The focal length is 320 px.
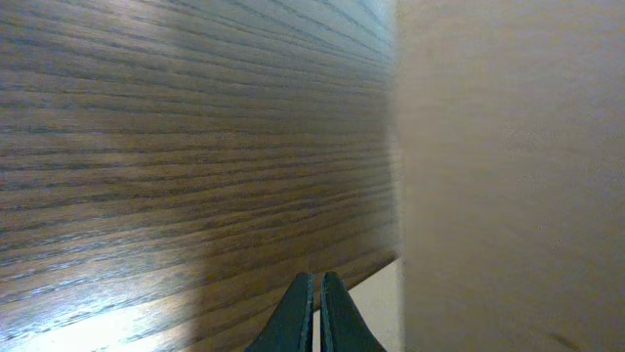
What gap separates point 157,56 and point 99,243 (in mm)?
75

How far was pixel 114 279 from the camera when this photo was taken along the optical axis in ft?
0.366

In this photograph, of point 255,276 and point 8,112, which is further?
point 255,276

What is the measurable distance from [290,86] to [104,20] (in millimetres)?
93

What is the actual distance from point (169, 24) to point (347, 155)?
131mm

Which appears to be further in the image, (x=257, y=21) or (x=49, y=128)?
(x=257, y=21)

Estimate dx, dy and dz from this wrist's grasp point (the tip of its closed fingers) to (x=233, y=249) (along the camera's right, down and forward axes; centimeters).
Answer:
(-3.7, 0.1, 5.4)

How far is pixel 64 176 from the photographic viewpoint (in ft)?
0.336

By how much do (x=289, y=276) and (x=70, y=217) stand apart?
106 millimetres

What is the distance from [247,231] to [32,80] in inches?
3.84

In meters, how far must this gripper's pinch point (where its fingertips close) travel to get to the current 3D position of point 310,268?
0.094

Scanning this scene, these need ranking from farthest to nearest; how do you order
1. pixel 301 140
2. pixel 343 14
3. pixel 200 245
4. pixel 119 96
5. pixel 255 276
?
pixel 343 14
pixel 301 140
pixel 255 276
pixel 200 245
pixel 119 96

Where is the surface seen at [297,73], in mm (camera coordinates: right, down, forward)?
(-10, -60, 186)

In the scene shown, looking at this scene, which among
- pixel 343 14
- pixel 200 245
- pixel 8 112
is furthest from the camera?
pixel 343 14

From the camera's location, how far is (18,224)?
0.094 meters

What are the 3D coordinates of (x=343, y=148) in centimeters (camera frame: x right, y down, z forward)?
(1.9, -2.0, 21.7)

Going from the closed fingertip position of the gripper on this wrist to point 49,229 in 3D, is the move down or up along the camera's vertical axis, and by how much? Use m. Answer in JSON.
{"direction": "up", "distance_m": 0.017}

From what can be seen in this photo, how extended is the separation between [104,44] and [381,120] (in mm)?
194

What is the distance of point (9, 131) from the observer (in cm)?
9.3

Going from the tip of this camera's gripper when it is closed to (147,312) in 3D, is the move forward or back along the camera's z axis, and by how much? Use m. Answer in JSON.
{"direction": "forward", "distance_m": 0.024}

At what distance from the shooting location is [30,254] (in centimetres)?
9.5

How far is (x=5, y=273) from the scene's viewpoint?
91mm

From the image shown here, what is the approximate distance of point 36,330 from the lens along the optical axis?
0.313 ft

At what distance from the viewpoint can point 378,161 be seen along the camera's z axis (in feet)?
0.824

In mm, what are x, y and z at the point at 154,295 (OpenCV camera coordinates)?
(-62, 46, 121)

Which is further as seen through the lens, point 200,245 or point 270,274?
point 270,274

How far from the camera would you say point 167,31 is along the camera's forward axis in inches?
5.10
